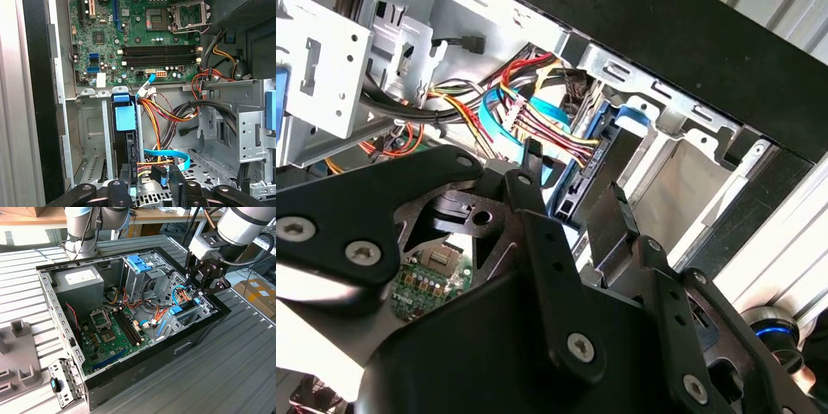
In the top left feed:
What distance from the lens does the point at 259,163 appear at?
213 millimetres

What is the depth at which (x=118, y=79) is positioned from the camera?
1.043 ft

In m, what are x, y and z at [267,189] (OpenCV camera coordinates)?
(0.155, 0.100, 0.201)

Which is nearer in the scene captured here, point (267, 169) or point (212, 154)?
point (267, 169)

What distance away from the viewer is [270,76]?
11.84 inches

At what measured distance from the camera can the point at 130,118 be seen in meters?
0.186

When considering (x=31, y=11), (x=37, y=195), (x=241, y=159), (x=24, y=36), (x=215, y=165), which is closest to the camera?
(x=31, y=11)

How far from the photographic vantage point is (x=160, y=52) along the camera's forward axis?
319mm

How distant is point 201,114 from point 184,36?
154 mm

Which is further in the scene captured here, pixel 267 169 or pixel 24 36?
pixel 24 36

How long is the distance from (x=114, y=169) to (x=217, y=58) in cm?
30.1

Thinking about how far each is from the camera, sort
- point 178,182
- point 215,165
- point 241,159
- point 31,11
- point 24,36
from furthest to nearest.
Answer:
point 24,36, point 215,165, point 241,159, point 31,11, point 178,182

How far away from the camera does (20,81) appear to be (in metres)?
0.316

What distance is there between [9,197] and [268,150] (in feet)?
1.455

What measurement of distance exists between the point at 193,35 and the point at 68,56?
0.765ft

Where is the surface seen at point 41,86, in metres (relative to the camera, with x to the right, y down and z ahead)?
(-0.089, -0.018, 0.156)

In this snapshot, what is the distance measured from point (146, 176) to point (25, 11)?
0.236m

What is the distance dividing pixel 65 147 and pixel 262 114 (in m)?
0.224

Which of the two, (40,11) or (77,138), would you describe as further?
(77,138)

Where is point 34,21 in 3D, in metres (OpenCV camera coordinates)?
(-0.093, -0.076, 0.152)

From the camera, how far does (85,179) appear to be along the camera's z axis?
229mm

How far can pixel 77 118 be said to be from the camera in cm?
32.5

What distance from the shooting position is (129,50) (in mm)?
312
